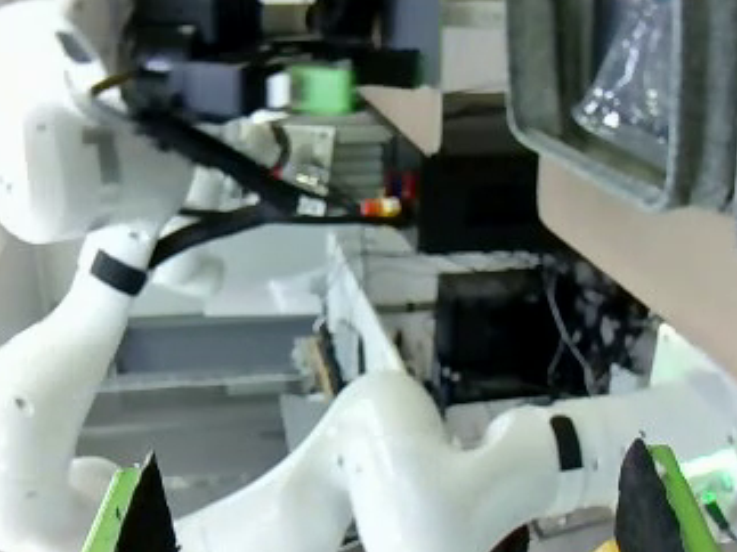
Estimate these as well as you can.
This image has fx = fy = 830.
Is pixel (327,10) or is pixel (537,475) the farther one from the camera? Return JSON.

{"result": "pixel (327,10)"}

